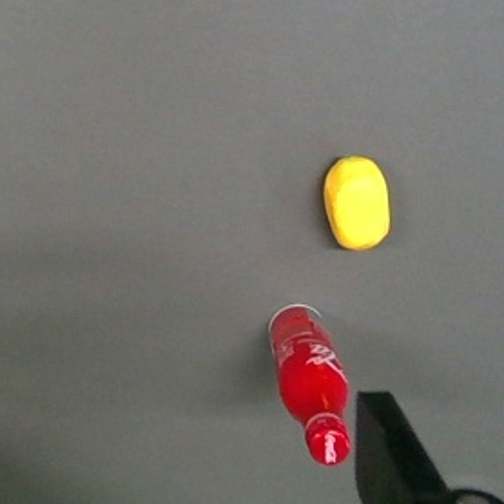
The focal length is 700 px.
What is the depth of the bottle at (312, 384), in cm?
51.2
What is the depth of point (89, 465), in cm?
66.9
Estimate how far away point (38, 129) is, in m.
0.608
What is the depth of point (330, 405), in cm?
48.8
